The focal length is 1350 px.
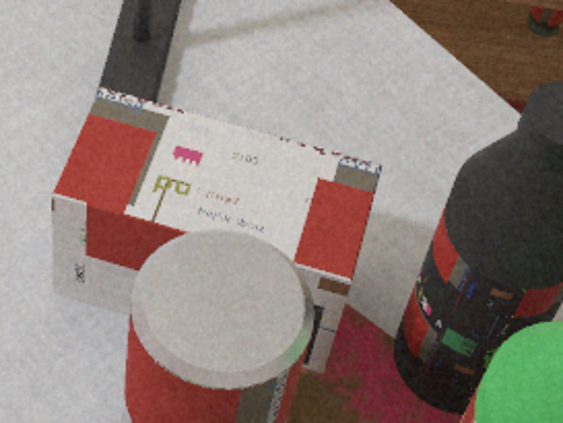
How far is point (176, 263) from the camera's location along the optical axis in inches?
19.26

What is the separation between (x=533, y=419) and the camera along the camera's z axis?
18.43 inches

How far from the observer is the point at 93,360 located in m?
0.600

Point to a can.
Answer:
(211, 368)

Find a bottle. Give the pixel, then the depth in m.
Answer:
[506, 244], 0.509 m

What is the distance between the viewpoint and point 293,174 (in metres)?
0.576

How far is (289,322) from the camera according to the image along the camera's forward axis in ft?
1.578

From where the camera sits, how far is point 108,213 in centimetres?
55.4

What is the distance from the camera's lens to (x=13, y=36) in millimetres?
704
